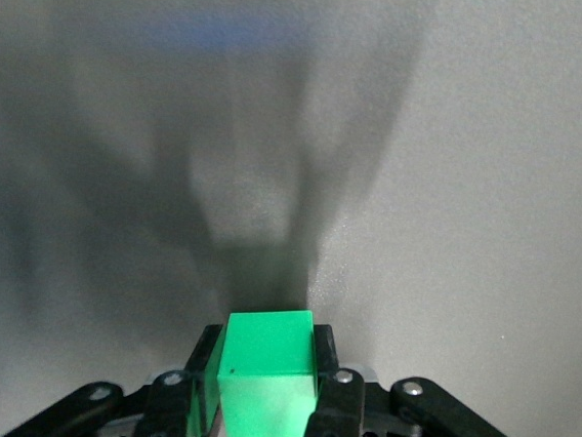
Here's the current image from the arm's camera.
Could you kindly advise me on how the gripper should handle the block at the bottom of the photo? Please keep a steady, gentle grip on its opposite sides so that it doesn't slip.
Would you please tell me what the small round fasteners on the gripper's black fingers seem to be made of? Shiny metal, it seems.
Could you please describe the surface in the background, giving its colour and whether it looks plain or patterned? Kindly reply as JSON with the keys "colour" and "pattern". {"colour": "grey", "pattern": "plain"}
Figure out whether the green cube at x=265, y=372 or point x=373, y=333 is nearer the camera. green cube at x=265, y=372
